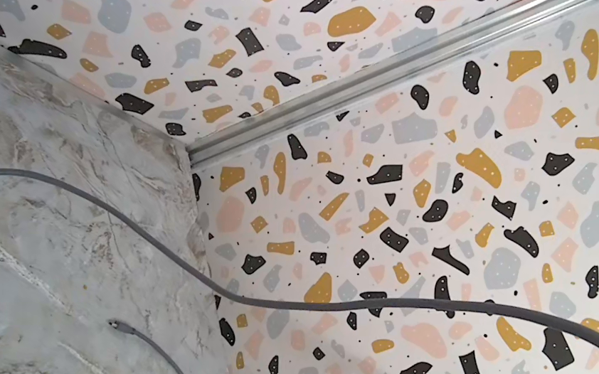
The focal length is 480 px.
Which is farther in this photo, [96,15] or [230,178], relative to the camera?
[230,178]

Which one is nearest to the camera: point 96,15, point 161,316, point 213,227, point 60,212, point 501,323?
point 60,212

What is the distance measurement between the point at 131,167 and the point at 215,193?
0.642 ft

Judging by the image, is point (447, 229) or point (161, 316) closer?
point (161, 316)

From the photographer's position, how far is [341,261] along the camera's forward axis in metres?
0.762

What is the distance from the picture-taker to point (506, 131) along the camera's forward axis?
716mm

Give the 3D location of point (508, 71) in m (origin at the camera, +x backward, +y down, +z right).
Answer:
(-0.729, -0.161, 0.320)

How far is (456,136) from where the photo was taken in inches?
29.05

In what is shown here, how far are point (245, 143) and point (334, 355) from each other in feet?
1.194

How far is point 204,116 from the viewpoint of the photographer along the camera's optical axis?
79.5 centimetres

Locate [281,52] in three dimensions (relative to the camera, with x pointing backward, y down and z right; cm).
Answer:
(-69.4, -16.9, -2.2)

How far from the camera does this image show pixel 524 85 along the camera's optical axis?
71.9 cm

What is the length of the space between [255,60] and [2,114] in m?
0.313

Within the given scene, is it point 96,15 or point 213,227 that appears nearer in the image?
point 96,15

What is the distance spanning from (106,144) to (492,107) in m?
0.551

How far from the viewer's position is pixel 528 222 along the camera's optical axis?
26.98 inches

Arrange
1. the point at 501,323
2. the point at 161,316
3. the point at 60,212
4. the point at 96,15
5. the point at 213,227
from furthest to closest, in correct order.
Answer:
the point at 213,227 → the point at 501,323 → the point at 161,316 → the point at 96,15 → the point at 60,212

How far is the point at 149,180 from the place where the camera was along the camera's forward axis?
697 millimetres

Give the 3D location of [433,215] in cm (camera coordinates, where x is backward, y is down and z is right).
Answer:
(-72.9, 4.5, 21.0)

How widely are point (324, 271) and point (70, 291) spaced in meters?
0.380

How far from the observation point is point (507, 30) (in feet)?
2.380

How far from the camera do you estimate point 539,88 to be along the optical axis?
0.711 meters

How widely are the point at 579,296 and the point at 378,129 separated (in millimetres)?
381
